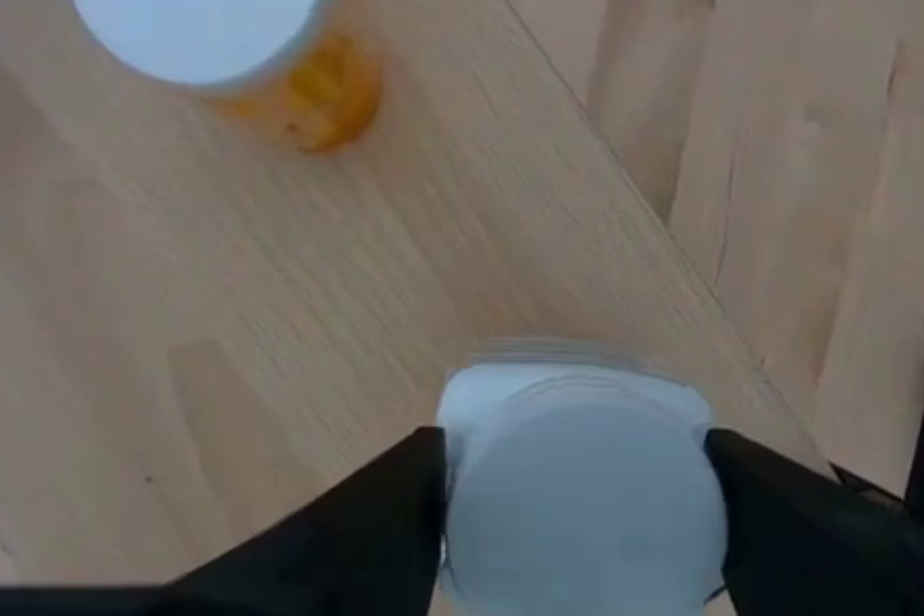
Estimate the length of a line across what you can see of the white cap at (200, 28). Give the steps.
Physical size: about 3.8 cm
Opposite edges: (90, 28), (319, 28)
Apparent size = 319 - 90 = 229 px
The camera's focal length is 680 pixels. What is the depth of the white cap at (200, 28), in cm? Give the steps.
Depth = focal length * physical size / apparent size = 680 * 3.8 / 229 = 11.3 cm
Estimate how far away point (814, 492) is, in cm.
8.2
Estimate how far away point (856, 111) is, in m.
0.33
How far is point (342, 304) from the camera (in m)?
0.18
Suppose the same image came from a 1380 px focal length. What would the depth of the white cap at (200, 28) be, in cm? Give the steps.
Depth = focal length * physical size / apparent size = 1380 * 3.8 / 229 = 22.9 cm
